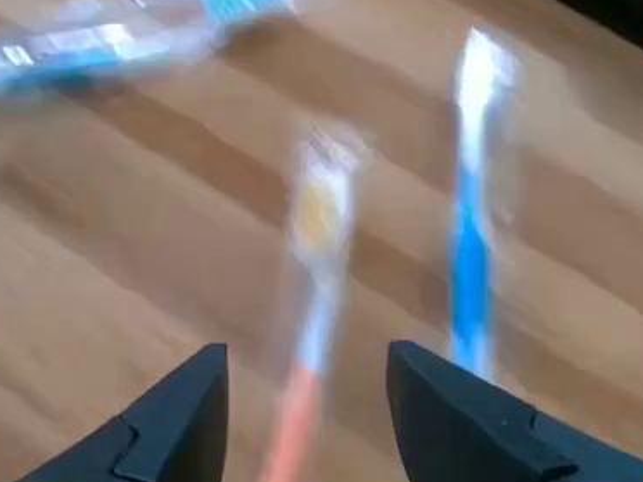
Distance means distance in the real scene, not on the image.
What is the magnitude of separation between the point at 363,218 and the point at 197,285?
0.057m

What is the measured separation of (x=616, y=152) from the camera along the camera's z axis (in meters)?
0.200

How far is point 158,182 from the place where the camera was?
0.178 metres

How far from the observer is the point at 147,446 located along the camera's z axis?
2.45 inches

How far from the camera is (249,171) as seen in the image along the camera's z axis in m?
0.183

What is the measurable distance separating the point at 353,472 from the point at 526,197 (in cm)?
10.4

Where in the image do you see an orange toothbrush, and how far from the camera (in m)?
(294, 413), 0.162 m

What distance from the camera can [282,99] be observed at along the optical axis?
192 mm

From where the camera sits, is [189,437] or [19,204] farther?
[19,204]

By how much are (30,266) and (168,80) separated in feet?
0.254

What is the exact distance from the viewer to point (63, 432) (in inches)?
6.03

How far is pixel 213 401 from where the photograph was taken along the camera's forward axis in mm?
82

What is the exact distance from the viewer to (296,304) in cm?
17.2

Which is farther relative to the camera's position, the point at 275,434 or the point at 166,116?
the point at 166,116

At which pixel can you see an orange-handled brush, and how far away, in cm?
[301, 344], 16.9 cm

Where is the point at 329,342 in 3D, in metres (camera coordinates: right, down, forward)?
(0.002, 0.031, 0.170)

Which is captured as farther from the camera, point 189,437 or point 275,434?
point 275,434

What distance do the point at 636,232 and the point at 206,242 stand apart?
0.139 metres

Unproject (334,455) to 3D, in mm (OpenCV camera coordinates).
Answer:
(3, 62, 160)
